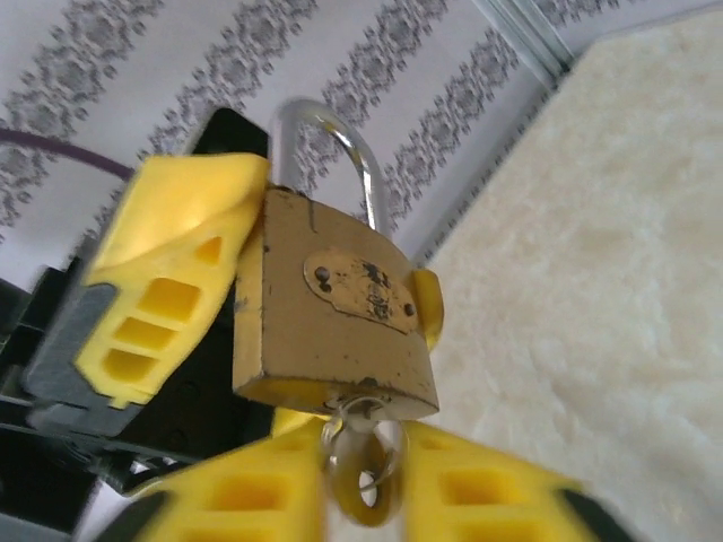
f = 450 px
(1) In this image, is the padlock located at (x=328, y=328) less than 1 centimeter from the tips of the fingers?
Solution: no
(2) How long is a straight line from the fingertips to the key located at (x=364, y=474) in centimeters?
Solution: About 0.7 centimeters straight-line.
